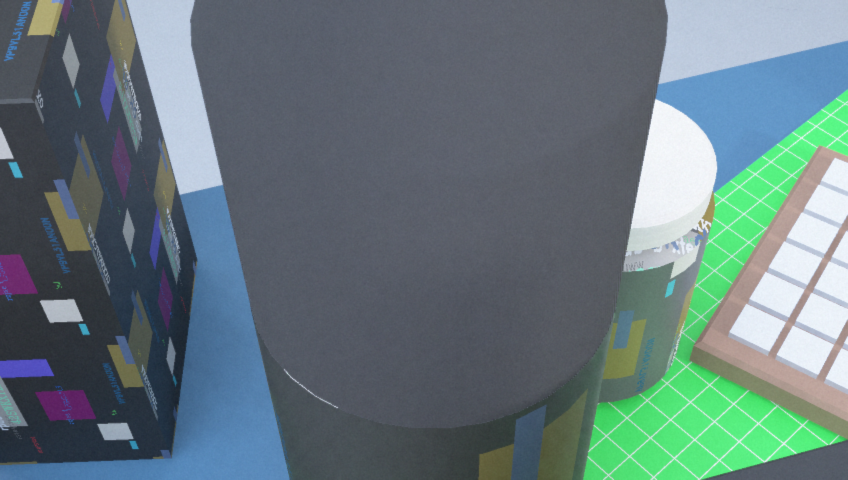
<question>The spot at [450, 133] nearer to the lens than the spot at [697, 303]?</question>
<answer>yes</answer>
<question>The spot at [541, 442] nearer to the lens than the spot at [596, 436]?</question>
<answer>yes</answer>
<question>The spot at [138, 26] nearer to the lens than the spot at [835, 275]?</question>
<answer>no</answer>
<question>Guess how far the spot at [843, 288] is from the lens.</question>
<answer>17 inches</answer>
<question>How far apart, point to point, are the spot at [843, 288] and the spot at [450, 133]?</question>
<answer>12 inches</answer>
